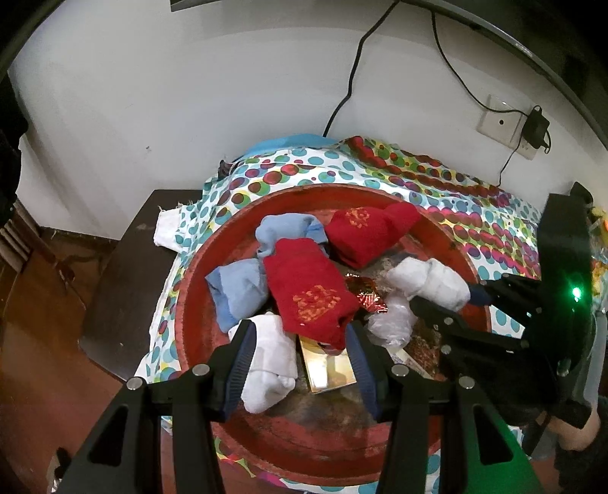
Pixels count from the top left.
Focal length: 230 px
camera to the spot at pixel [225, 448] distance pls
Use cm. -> 15.9
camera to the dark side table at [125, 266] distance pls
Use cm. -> 43.8
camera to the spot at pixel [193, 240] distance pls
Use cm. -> 39.4
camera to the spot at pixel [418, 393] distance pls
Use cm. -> 6.1
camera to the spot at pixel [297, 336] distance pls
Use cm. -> 19.7
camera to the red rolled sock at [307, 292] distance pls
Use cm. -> 16.9
